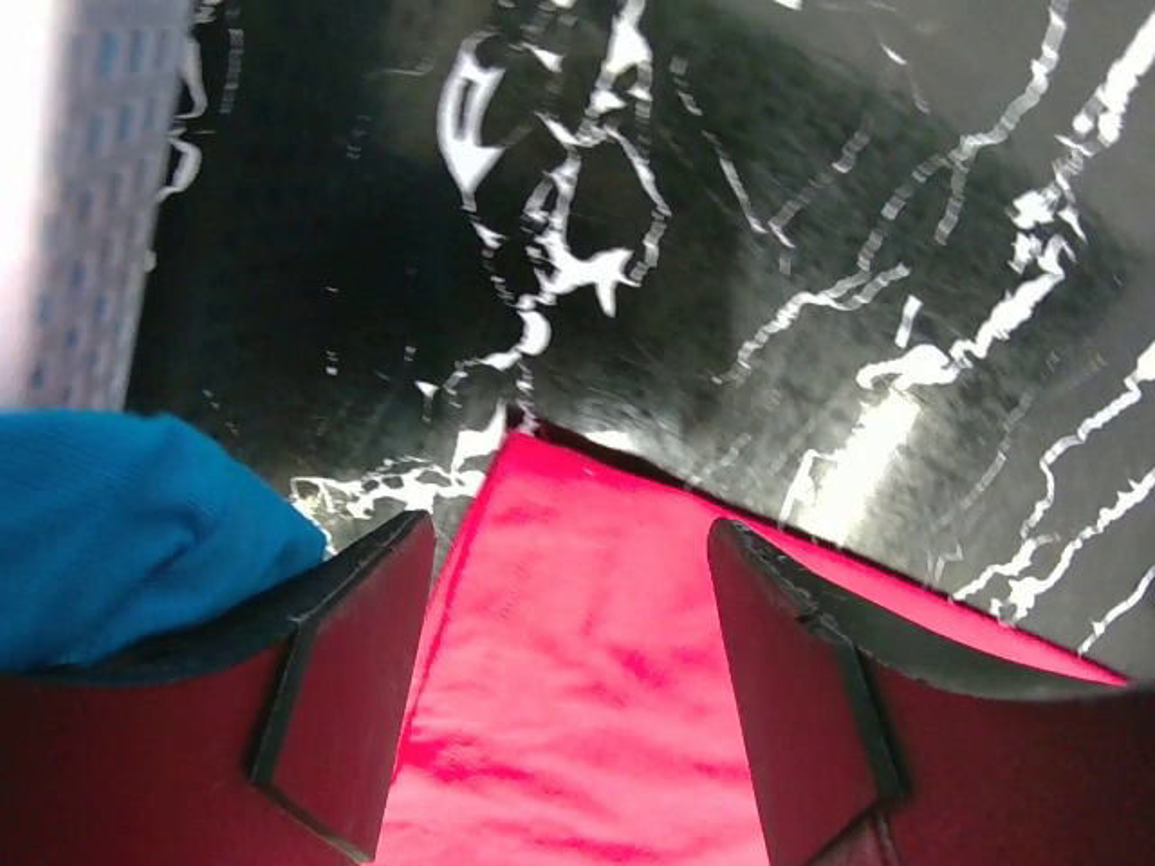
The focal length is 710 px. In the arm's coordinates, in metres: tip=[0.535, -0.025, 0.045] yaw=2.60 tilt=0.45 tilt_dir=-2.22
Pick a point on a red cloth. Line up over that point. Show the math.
Red cloth: pixel (571, 738)
Going straight down, the gripper lands at: (567, 470)
Offset right in the image: about 0.002 m
Offset up in the image: about -0.092 m
Image right, in the arm's axes = (cos(yaw), sin(yaw)) = (cos(2.60), sin(2.60)) = (-0.857, 0.516)
Image up, in the arm's axes = (-sin(yaw), cos(yaw)) = (-0.516, -0.857)
Move = offset right * image right + offset up * image up = 0.002 * (-0.857, 0.516) + (-0.092) * (-0.516, -0.857) = (0.046, 0.080) m
New position = tip + move = (0.535, -0.025) + (0.046, 0.080) = (0.581, 0.055) m
Distance to move = sqrt(0.046^2 + 0.080^2) = 0.092 m
Lined up to begin with (within 0.02 m)? 0.092 >= 0.02, so no
